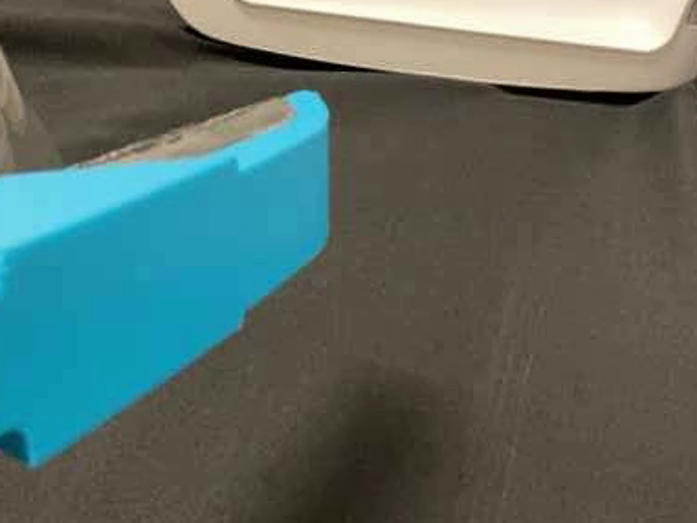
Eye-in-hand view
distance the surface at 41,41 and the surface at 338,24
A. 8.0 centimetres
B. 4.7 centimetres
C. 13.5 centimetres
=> C.
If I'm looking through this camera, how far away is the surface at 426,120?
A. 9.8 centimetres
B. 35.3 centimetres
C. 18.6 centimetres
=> B.
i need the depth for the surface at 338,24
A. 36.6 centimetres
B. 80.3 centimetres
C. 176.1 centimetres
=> A.
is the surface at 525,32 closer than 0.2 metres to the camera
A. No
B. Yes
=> A.
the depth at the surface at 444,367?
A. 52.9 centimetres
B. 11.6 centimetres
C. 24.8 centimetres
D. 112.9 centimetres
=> C.
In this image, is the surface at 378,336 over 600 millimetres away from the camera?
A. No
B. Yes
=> A.
